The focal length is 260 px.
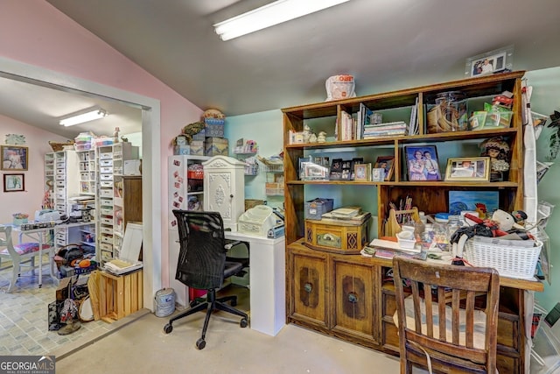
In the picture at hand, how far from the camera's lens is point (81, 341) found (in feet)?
6.84

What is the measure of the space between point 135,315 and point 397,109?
3.12 meters

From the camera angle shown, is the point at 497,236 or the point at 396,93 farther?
the point at 396,93

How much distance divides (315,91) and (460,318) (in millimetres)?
2043

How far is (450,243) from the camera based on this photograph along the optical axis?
1721 mm

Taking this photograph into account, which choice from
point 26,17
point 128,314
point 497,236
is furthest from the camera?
point 128,314

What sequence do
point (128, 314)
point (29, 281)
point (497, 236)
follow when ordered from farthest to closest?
point (29, 281), point (128, 314), point (497, 236)

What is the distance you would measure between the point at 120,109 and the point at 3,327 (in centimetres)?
255

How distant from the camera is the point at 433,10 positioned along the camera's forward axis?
1517 mm

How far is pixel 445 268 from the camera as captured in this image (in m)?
1.12

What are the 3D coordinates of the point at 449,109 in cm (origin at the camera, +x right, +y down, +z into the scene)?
(119, -55, 179)

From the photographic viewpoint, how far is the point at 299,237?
2576 mm

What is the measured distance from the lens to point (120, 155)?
3.61 m

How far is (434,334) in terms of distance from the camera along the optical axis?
1.30m

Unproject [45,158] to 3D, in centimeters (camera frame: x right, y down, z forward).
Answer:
(-434, -54, 475)

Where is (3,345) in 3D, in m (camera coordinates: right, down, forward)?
(-2.29, 1.32, 2.12)

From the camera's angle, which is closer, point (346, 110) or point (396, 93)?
point (396, 93)

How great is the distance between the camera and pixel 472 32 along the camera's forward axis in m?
1.61

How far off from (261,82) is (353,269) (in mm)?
1867

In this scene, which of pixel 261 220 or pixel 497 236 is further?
pixel 261 220

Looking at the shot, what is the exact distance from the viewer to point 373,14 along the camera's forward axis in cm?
159

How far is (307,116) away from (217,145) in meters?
1.14

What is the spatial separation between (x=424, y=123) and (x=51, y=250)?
188 inches
